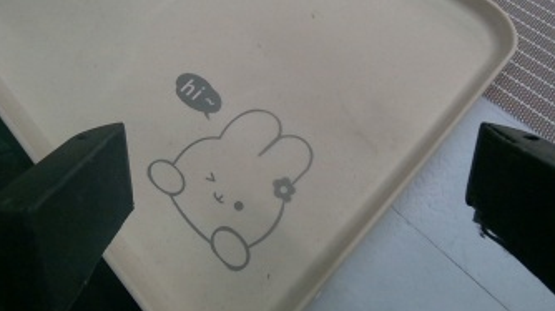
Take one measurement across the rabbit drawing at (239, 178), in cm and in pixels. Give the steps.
True size ≈ 6.9 cm
Edges: (189, 223), (290, 134)
Size in the image = √((290 - 189)² + (223 - 134)²) = 135 px
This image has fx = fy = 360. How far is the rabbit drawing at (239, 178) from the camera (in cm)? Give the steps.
Depth = focal length × true size / size in the image = 360 × 6.9 / 135 = 18.4 cm
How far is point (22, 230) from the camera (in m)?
0.058
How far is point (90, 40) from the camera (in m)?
0.220
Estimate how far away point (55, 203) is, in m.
0.064
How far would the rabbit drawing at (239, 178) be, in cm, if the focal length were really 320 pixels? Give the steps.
Depth = focal length × true size / size in the image = 320 × 6.9 / 135 = 16.4 cm
